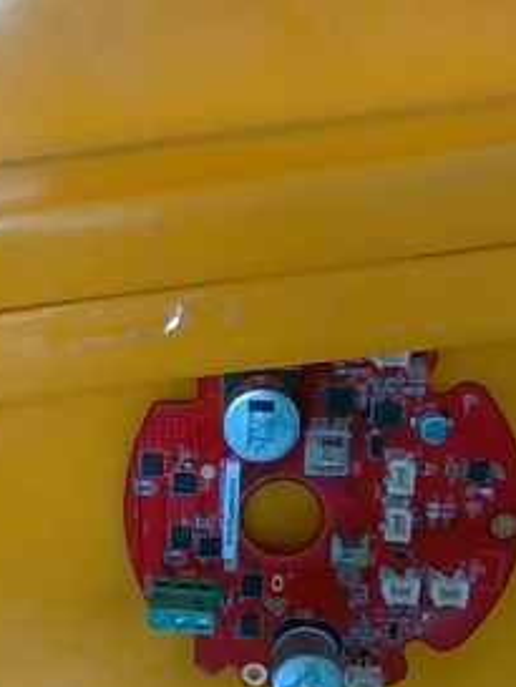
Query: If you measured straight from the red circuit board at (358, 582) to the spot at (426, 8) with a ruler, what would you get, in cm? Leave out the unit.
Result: 12.5
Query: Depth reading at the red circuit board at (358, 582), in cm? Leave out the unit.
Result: 23.4
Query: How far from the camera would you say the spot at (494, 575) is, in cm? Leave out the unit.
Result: 23.4
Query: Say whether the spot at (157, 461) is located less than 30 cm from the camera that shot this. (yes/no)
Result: Yes.
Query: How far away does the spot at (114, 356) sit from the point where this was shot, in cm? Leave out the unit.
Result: 16.1
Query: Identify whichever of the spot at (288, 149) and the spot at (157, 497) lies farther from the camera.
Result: spot at (157, 497)
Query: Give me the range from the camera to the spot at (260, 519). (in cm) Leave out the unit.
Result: 23.6
